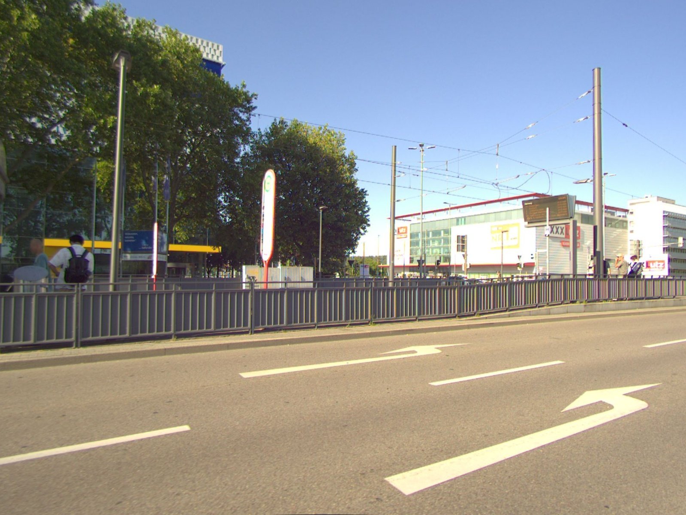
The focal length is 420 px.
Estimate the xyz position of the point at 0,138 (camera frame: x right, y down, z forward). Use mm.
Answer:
(-20137, -6710, 24009)

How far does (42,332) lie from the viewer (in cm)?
610

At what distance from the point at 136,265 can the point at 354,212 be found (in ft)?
98.9

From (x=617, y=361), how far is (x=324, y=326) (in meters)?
5.15

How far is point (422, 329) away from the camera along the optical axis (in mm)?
9543

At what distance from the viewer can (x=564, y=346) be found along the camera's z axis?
802cm

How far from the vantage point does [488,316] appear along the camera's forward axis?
37.3ft

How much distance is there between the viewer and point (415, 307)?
10416 mm

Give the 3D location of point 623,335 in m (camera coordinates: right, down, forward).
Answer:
(6.29, 1.69, 9.74)

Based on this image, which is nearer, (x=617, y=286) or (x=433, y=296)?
(x=433, y=296)

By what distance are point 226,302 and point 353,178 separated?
3685cm

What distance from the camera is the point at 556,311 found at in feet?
43.9

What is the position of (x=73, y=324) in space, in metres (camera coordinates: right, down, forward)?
(-4.12, 0.99, 6.27)

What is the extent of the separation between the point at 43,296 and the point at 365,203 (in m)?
40.9

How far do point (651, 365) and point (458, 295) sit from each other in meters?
4.83

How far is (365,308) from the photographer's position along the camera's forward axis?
952 cm

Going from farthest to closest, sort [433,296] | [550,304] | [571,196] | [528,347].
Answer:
[571,196] > [550,304] > [433,296] > [528,347]

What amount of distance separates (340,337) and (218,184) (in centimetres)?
2887

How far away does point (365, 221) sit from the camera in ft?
150

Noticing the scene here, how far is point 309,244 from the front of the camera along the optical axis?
42415 millimetres

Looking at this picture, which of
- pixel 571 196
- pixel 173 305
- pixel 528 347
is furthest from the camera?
pixel 571 196

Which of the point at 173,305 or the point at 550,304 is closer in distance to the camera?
the point at 173,305

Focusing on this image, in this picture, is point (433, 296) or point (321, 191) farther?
point (321, 191)
